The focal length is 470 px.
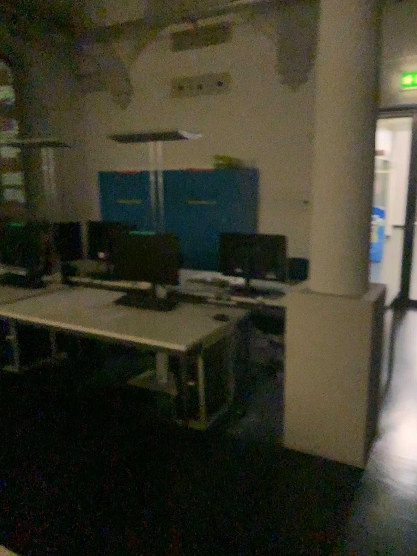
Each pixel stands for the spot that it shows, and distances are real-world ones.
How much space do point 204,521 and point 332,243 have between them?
155cm

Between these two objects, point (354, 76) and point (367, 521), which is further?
point (354, 76)

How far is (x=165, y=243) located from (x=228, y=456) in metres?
1.45

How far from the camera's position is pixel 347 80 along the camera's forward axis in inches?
94.1

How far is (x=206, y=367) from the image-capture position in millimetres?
2963

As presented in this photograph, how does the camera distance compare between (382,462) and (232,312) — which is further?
(232,312)

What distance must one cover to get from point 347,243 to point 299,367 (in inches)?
29.1

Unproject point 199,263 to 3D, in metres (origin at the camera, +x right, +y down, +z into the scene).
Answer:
(-0.08, -0.09, 4.88)

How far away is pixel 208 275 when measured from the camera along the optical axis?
405 centimetres

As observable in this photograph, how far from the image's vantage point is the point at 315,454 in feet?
8.91

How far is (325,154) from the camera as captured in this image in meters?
2.49

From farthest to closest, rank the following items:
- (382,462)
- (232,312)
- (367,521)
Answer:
(232,312) > (382,462) > (367,521)

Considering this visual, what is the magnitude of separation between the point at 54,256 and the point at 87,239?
0.39m

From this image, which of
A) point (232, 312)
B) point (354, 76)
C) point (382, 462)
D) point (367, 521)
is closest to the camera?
point (367, 521)

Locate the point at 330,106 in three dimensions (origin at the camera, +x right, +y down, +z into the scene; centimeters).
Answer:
(65, -87, 247)

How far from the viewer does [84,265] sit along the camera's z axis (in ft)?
13.7

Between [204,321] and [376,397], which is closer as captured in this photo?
[204,321]

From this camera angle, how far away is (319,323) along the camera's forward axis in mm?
2582

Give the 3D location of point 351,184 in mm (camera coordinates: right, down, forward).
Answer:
(761, -460, 2465)

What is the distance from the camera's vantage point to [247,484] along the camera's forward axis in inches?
96.4

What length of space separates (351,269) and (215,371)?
1070mm

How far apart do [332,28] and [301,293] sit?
4.59 ft

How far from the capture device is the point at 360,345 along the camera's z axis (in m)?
2.49
